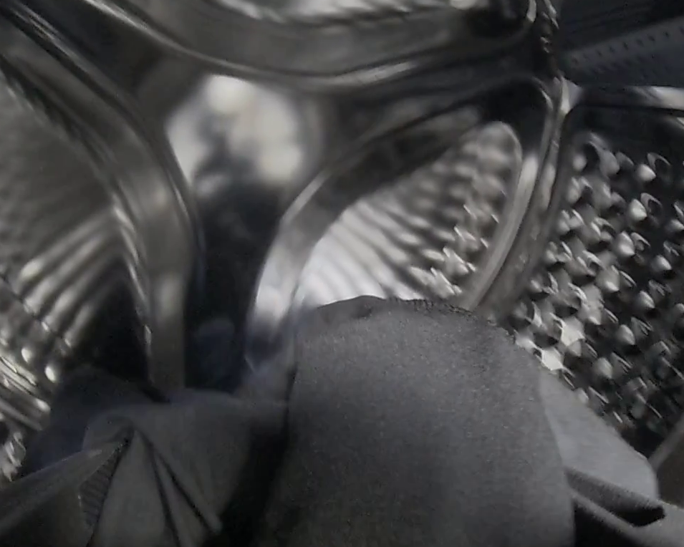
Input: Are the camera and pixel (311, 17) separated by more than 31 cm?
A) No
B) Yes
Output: A)
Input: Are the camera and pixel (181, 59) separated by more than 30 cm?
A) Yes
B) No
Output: B)
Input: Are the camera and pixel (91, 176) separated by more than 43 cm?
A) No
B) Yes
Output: A)
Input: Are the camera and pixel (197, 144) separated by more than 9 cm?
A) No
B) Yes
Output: B)
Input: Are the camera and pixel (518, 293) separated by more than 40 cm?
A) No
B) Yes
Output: A)
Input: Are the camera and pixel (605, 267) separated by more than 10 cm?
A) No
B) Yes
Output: B)
